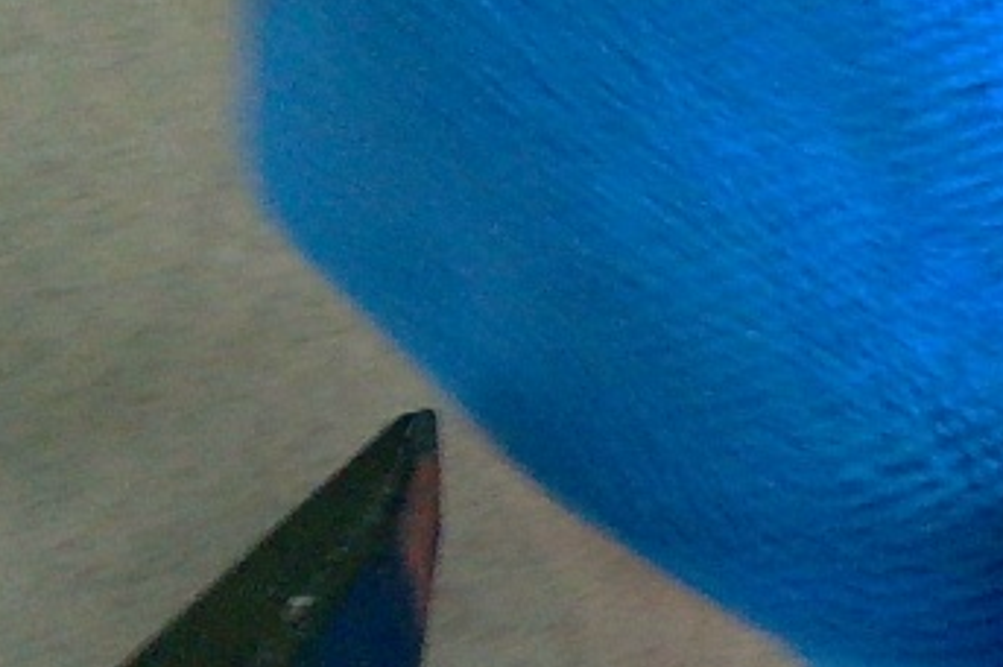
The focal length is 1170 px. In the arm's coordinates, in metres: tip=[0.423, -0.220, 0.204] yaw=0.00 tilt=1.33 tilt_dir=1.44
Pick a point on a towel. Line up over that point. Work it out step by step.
Towel: pixel (852, 171)
Where the gripper would land: (776, 462)
Gap right in the image: about -0.007 m (measured in the arm's xy plane; from this camera angle, the point appears right of the landing spot)
Gap up in the image: about 0.011 m
Image right, in the arm's axes = (cos(yaw), sin(yaw)) = (cos(0.00), sin(0.00)) = (1.000, 0.000)
Image up, in the arm's axes = (-sin(yaw), cos(yaw)) = (0.000, 1.000)
Move = gap right * image right + gap up * image up = -0.007 * (1.000, 0.000) + 0.011 * (0.000, 1.000) = (-0.007, 0.011) m
New position = tip + move = (0.423, -0.220) + (-0.007, 0.011) = (0.416, -0.209) m
Distance to move = sqrt((-0.007)^2 + 0.011^2) = 0.013 m
Lined up before the move (within 0.02 m)? 0.013 < 0.02, so yes
